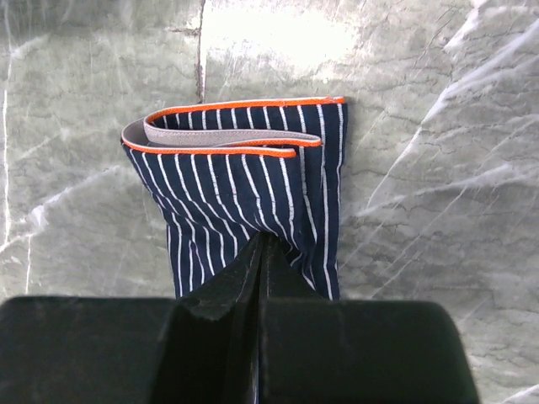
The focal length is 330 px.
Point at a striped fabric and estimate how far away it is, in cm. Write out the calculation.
Pixel: (220, 194)
Edges: (153, 196), (340, 198)
Size in pixels = sqrt((340 - 153)^2 + (198 - 196)^2) = 187 px
Real size: about 8.1 cm
Distance from the camera = focal length * real size / size in pixels = 330 * 8.1 / 187 = 14.3 cm
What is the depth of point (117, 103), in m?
0.16
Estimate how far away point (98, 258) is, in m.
0.20
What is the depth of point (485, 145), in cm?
11.2
